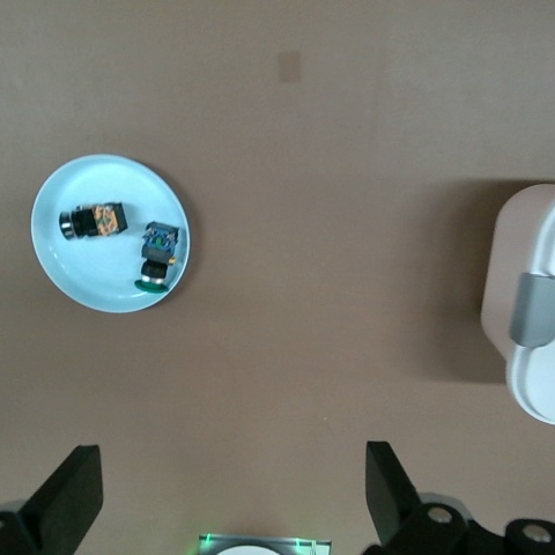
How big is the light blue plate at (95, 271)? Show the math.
Physical span ≈ 18.5 cm
Edge pixels: (37, 196), (183, 270)
Apparent span = √((183 − 37)² + (270 − 196)²) = 164 px
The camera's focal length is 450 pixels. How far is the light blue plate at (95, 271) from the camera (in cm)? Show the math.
Distance from the camera = focal length × physical span ÷ apparent span = 450 × 18.5 ÷ 164 = 50.8 cm
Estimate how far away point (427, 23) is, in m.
0.455
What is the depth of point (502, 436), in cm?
59.7
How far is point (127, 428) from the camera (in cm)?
61.3
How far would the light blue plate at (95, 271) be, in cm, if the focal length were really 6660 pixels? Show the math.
Distance from the camera = focal length × physical span ÷ apparent span = 6660 × 18.5 ÷ 164 = 751.3 cm
